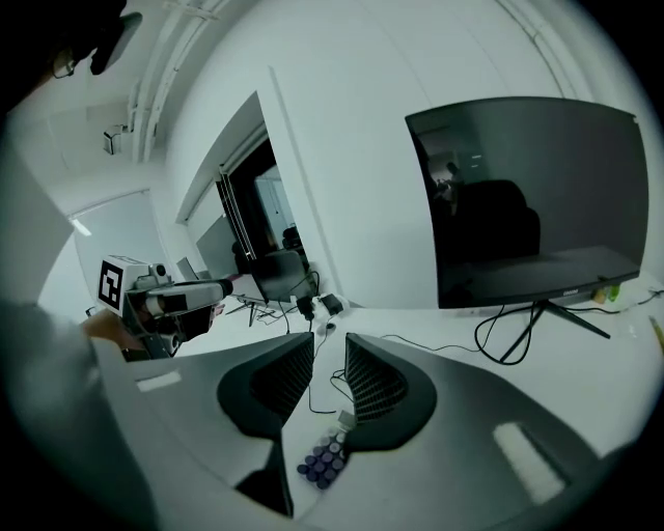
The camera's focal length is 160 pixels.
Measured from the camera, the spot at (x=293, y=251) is 56.2 centimeters away.
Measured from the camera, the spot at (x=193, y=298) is 15.4 centimeters away.
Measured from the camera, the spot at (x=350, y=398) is 26.2 centimeters away.
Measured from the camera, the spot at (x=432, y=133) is 17.8 centimeters away.
